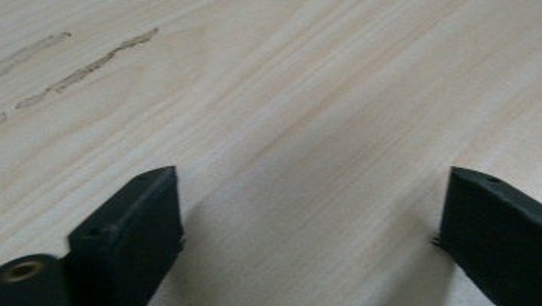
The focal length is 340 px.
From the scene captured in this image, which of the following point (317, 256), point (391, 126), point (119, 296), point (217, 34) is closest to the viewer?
point (119, 296)

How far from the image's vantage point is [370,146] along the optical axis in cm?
12.4

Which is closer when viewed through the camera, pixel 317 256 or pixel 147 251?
pixel 147 251

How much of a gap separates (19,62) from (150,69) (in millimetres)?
57

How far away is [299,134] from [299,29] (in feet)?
0.18

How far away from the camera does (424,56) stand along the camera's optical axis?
5.64 inches

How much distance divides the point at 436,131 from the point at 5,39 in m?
0.19

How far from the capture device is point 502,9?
15.4 centimetres

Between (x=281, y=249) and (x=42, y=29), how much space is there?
0.15 meters

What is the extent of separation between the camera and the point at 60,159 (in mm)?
126

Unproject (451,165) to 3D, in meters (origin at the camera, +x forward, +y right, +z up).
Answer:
(0.120, 0.066, -0.005)

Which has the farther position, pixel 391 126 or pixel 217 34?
pixel 217 34

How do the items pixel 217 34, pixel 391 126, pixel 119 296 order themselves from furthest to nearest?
pixel 217 34 → pixel 391 126 → pixel 119 296

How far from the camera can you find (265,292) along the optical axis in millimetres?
103

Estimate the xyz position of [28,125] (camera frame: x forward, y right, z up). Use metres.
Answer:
(0.133, -0.094, 0.011)

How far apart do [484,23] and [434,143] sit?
0.07m

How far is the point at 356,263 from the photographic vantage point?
0.347 ft

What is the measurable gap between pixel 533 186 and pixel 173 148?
0.13 metres

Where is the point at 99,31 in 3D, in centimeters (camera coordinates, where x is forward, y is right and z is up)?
(15.4, -7.7, 5.5)

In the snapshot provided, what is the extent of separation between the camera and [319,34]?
0.15 meters

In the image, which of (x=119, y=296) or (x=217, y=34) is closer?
(x=119, y=296)

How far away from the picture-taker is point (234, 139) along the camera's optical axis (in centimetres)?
12.8

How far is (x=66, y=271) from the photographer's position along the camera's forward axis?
0.205ft
